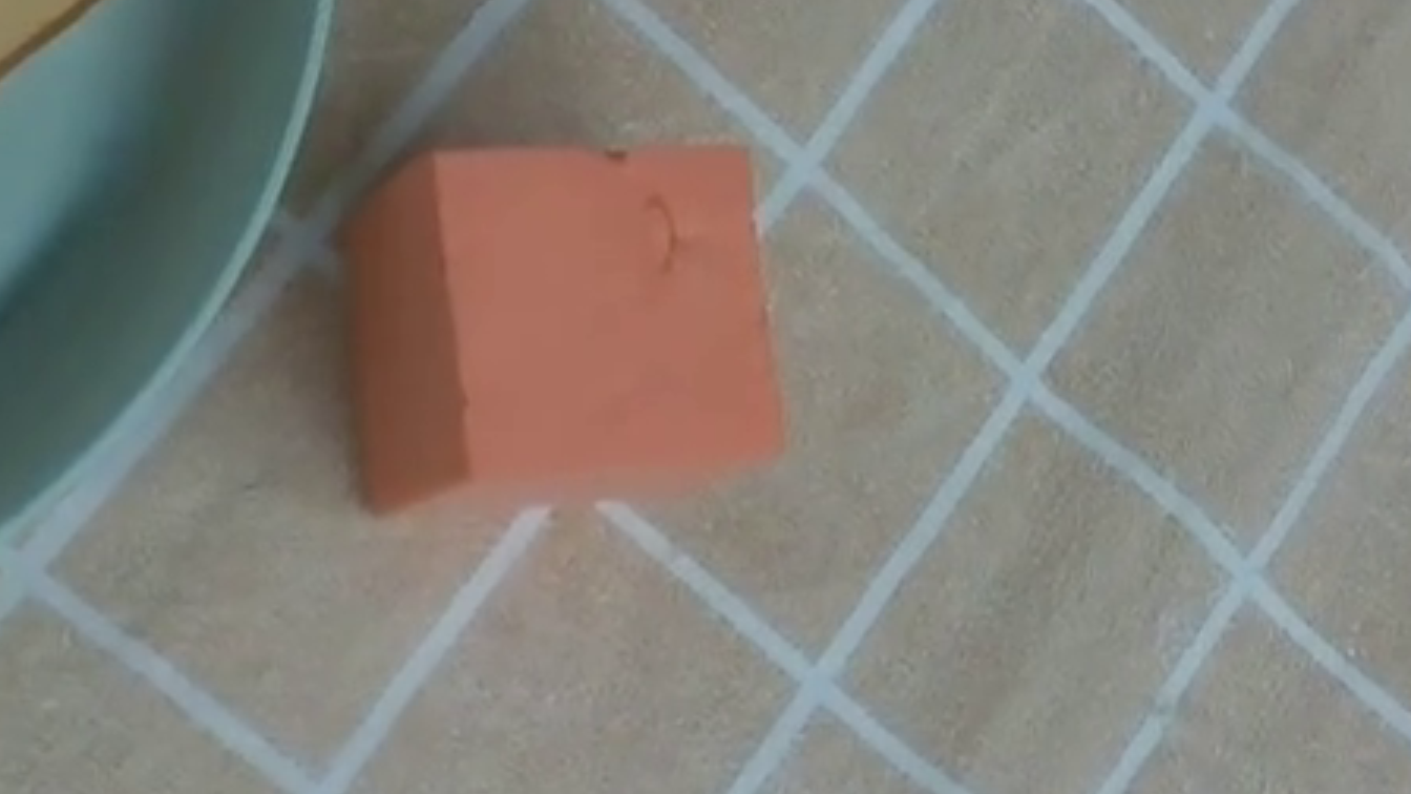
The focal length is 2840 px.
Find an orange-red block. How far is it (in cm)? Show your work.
Pixel: (559, 259)
Endpoints: (349, 335), (764, 310)
Apparent span = √((764 − 349)² + (335 − 310)²) = 416 px
Actual span ≈ 4.5 cm
Depth = focal length × actual span / apparent span = 2840 × 4.5 / 416 = 30.7 cm
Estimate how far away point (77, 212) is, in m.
0.306
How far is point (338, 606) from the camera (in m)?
0.312
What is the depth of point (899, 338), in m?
0.347
